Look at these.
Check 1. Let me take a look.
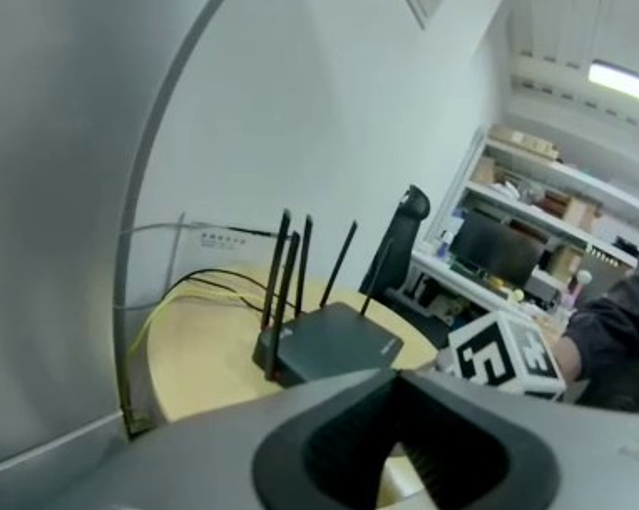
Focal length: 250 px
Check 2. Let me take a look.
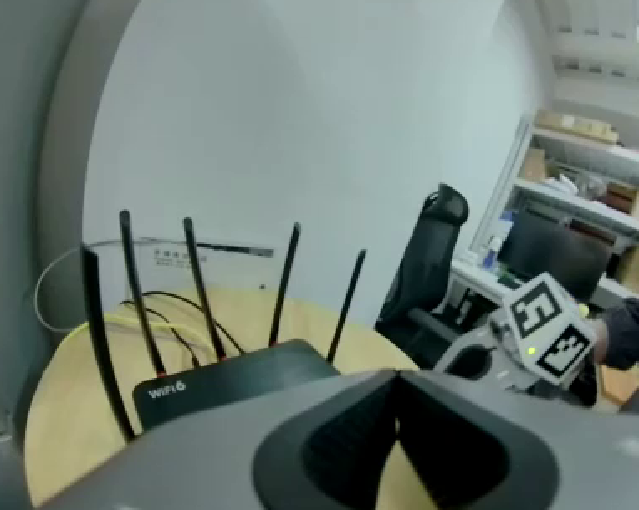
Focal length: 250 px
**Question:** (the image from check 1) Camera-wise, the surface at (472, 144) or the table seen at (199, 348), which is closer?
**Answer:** The table seen at (199, 348).

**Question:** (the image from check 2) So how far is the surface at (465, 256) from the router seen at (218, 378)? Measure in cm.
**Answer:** ~149.6 centimetres.

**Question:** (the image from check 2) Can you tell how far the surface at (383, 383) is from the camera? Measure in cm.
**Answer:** ~9.1 centimetres.

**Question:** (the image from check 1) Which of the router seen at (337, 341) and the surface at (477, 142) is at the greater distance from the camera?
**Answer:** The surface at (477, 142).

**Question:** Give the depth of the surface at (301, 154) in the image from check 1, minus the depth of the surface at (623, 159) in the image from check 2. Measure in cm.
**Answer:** -13.9 centimetres.

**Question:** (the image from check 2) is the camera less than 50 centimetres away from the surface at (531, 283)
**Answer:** Yes.

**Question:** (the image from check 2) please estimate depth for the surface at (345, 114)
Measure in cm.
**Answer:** ~54.5 centimetres.

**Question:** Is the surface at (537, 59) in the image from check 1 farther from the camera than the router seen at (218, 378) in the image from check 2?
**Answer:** Yes.

